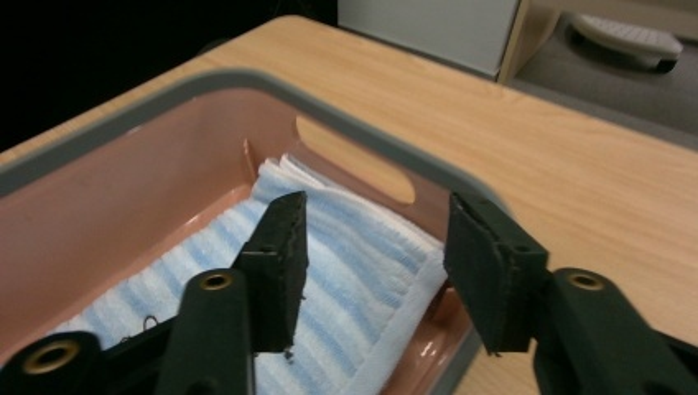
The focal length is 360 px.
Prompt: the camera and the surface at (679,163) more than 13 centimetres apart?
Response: Yes

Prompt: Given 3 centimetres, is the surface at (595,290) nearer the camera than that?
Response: No

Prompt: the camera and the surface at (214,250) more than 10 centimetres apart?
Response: Yes

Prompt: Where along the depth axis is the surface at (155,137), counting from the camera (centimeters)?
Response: 19.5

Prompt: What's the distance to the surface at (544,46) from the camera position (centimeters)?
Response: 150.0

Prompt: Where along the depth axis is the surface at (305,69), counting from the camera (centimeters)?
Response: 36.6

